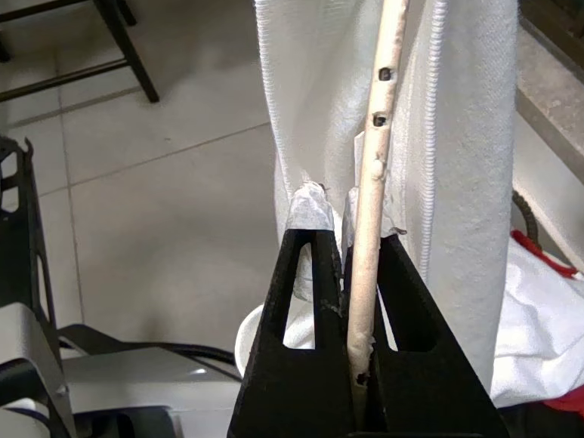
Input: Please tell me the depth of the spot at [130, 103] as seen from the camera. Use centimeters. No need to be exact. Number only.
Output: 132
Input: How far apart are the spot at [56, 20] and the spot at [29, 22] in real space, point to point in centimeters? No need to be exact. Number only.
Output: 10
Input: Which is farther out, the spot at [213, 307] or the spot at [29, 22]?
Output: spot at [29, 22]
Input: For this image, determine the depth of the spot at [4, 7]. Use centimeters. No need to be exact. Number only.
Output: 144
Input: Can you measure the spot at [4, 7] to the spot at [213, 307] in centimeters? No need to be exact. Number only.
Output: 116
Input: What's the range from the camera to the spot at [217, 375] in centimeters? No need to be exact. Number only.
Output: 60
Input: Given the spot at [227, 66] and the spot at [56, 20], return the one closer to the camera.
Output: spot at [227, 66]
